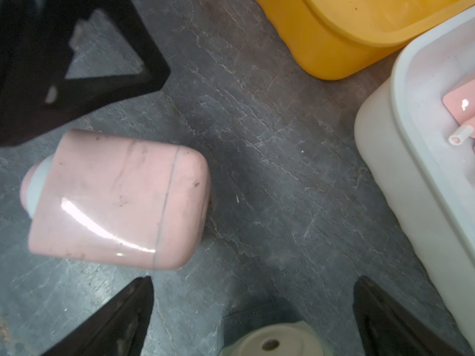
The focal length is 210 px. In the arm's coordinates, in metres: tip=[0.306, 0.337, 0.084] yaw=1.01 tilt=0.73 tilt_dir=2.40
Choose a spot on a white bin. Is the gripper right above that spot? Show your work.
White bin: at (462, 224)
Going straight down, the gripper lands at: (238, 260)
Gap right in the image ~ 0.122 m
Gap up in the image ~ 0.027 m
Image right, in the arm's axes = (cos(yaw), sin(yaw)) = (cos(1.01), sin(1.01)) = (0.532, 0.847)
Image up, in the arm's axes = (-sin(yaw), cos(yaw)) = (-0.847, 0.532)
Move = gap right * image right + gap up * image up = 0.122 * (0.532, 0.847) + 0.027 * (-0.847, 0.532) = (0.042, 0.118) m
Target = tip + move = (0.306, 0.337) + (0.042, 0.118) = (0.348, 0.455) m
Distance to move = sqrt(0.042**2 + 0.118**2) = 0.125 m
Lined up (within 0.02 m)? 0.125 >= 0.02, so no
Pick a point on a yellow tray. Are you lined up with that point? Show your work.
Yellow tray: at (343, 23)
Going straight down, the gripper lands at: (238, 260)
Gap right in the image ~ 0.057 m
Gap up in the image ~ 0.144 m
Image right, in the arm's axes = (cos(yaw), sin(yaw)) = (cos(1.01), sin(1.01)) = (0.532, 0.847)
Image up, in the arm's axes = (-sin(yaw), cos(yaw)) = (-0.847, 0.532)
Move = gap right * image right + gap up * image up = 0.057 * (0.532, 0.847) + 0.144 * (-0.847, 0.532) = (-0.092, 0.125) m
Target = tip + move = (0.306, 0.337) + (-0.092, 0.125) = (0.214, 0.462) m
Distance to move = sqrt((-0.092)**2 + 0.125**2) = 0.155 m
Lined up (within 0.02 m)? 0.155 >= 0.02, so no
